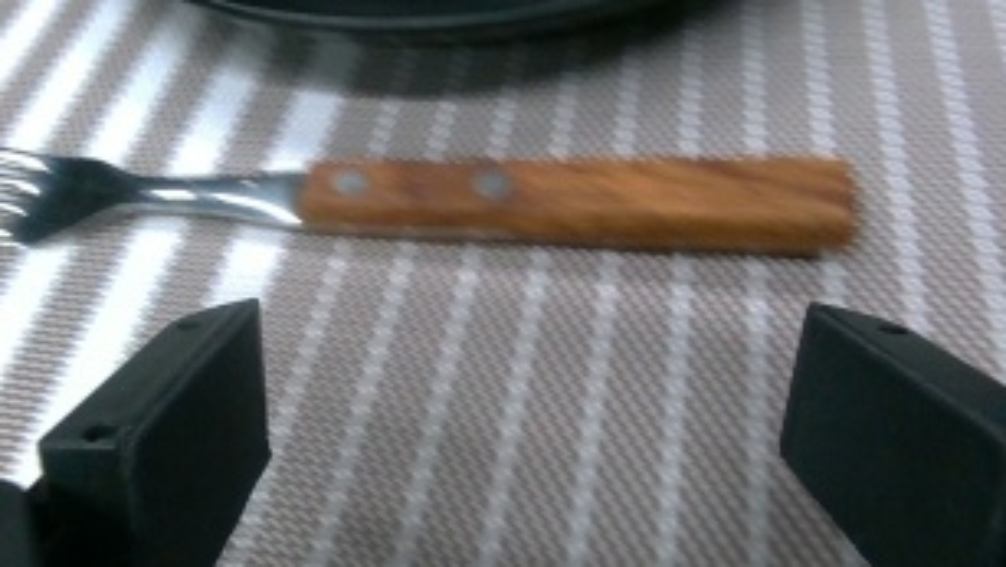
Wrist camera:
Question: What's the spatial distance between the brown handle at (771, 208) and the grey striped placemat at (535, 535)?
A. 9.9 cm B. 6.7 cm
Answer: B

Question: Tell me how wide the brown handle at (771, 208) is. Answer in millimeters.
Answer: 15 mm

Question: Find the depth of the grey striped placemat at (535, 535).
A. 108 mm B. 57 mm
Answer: A

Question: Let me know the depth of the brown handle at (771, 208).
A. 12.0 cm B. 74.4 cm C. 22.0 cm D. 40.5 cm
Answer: A

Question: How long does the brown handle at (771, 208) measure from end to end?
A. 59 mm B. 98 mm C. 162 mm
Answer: B

